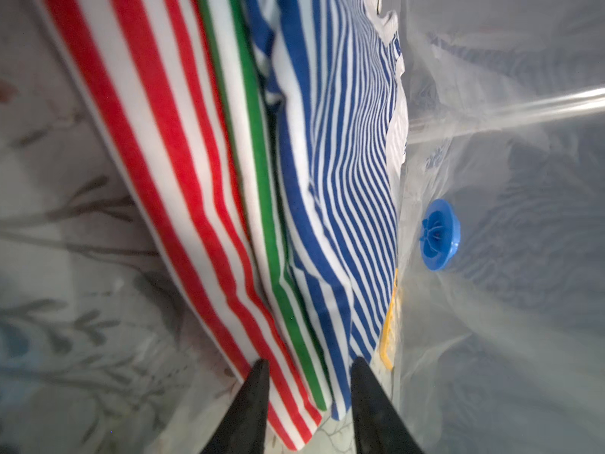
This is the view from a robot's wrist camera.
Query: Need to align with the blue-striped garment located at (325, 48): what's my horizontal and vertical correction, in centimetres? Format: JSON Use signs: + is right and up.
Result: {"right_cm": 0.5, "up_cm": 9.8}
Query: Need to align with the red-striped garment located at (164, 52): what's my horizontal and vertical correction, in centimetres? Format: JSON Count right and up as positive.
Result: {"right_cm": -2.8, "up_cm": 9.4}
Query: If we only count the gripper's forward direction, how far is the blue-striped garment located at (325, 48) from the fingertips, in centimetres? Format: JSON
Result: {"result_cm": 2.7}
